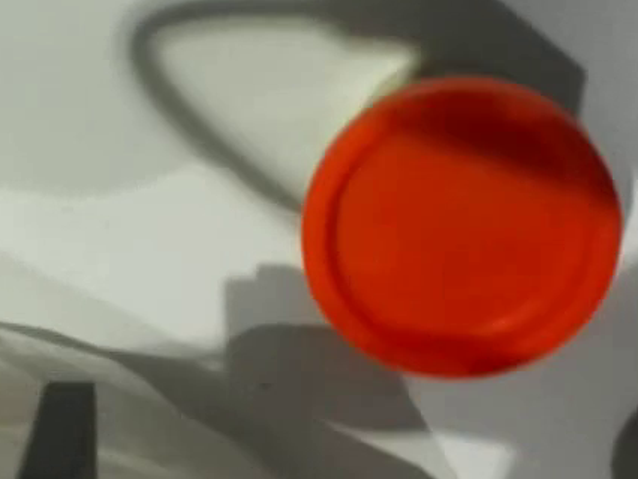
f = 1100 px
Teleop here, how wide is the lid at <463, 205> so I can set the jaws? 5.1cm
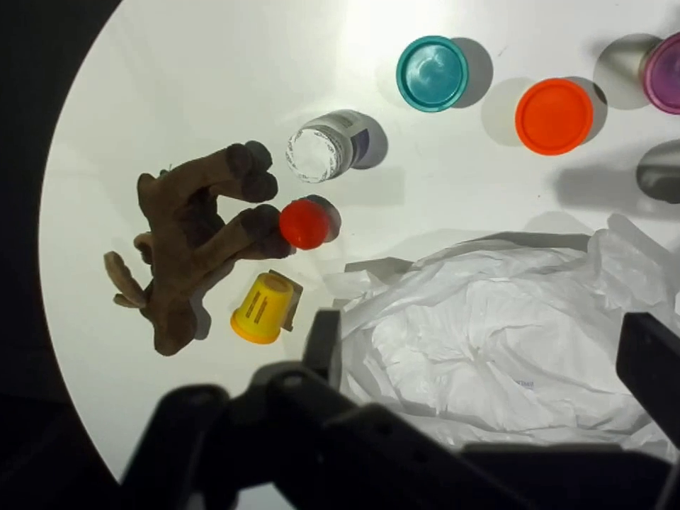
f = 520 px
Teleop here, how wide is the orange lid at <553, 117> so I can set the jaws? 5.0cm
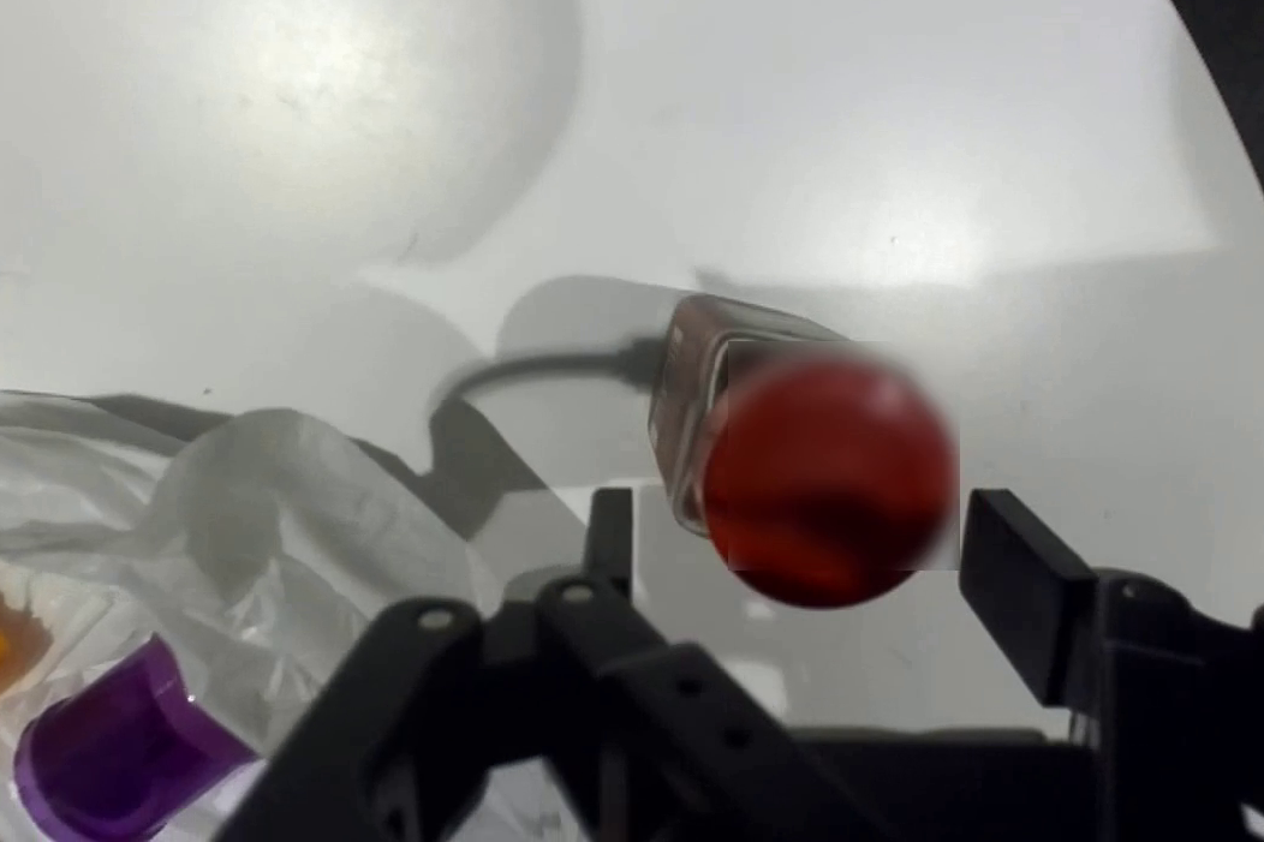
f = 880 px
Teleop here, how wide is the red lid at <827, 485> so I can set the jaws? 4.3cm
